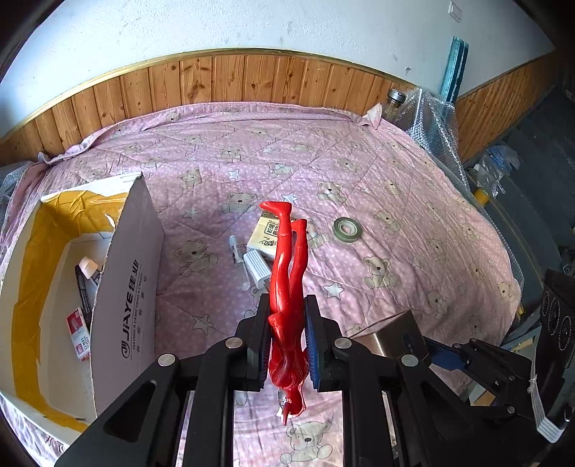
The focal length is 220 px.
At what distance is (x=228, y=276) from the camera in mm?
290

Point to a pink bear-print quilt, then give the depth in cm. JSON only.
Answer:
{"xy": [395, 201], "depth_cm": 44.4}

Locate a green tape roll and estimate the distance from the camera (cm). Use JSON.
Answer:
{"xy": [347, 227], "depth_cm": 37.3}

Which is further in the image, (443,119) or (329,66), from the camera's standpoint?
(443,119)

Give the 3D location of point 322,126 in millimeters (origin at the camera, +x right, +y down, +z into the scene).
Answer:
(111, -372, 625)

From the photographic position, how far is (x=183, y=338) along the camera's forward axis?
0.751ft

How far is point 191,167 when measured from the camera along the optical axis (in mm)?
410

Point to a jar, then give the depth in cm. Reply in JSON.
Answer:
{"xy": [395, 102], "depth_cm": 60.1}

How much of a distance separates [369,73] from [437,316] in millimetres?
775

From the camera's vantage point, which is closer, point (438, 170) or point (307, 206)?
point (307, 206)

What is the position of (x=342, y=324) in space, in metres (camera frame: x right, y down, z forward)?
(0.072, 0.105, 0.268)

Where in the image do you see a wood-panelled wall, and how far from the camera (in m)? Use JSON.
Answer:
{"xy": [252, 79], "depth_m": 0.514}

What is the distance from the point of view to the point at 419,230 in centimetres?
39.9

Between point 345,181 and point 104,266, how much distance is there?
45.0 cm

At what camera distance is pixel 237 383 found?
0.07 m

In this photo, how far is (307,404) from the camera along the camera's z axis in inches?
7.88

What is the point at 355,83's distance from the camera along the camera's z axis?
60.0 centimetres

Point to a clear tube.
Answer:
(239, 262)

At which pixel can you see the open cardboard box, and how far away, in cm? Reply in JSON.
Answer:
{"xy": [126, 273], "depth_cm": 17.7}

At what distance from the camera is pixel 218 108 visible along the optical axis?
0.55m

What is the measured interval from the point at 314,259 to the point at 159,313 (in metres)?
0.23

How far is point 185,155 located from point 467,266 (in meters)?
0.68

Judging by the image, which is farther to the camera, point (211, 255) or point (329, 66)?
point (329, 66)
